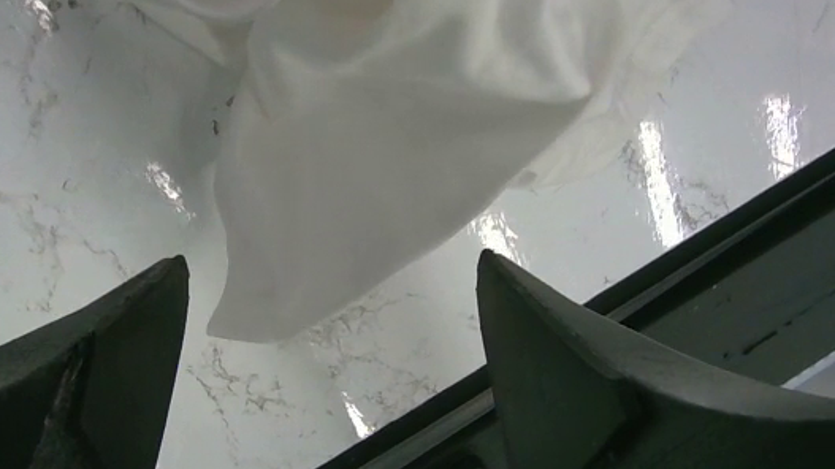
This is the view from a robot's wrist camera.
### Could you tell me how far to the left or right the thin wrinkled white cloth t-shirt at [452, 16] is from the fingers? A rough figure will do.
3 centimetres right.

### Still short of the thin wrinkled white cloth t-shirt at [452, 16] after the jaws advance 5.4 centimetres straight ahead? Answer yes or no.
No.

